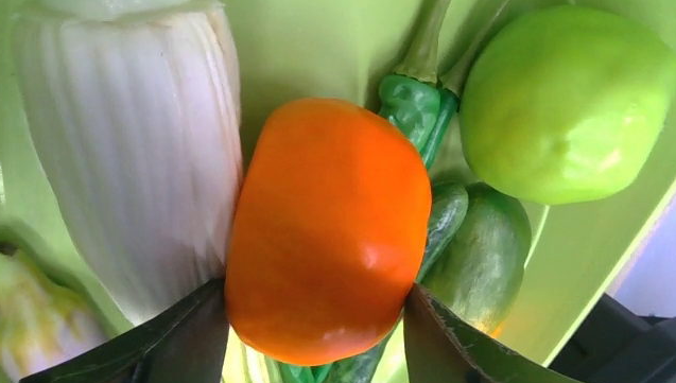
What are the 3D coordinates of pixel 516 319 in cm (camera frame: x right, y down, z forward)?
(10.9, 7.9, 27.7)

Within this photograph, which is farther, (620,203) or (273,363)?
(273,363)

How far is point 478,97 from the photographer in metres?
0.177

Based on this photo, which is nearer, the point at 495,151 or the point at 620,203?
the point at 495,151

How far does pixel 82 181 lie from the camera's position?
11.2 centimetres

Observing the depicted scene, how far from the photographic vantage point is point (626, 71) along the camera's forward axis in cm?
15.1

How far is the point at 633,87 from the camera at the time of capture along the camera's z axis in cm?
15.2

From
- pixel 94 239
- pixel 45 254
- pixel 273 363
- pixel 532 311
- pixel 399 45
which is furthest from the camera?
pixel 532 311

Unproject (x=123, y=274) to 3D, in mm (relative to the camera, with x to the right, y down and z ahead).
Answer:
(-60, 23, 127)

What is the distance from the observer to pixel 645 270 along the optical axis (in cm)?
53.9

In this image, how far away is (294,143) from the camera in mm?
128

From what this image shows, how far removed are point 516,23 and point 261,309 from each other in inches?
5.31

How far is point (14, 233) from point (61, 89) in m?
0.072

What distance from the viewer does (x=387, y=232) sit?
12.5cm

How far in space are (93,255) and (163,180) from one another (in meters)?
0.033

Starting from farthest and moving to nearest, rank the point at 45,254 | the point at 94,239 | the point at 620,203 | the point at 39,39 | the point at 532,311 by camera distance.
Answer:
1. the point at 532,311
2. the point at 620,203
3. the point at 45,254
4. the point at 94,239
5. the point at 39,39

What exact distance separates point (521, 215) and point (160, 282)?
0.175 m

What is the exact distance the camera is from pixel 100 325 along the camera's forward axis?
0.163 m

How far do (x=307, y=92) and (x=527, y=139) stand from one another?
82 millimetres

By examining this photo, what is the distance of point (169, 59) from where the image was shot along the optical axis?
4.08 inches

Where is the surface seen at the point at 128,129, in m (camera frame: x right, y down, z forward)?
(-0.048, -0.014, 0.106)

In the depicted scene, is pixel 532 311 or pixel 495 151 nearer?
pixel 495 151

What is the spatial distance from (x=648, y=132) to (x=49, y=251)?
0.693 feet
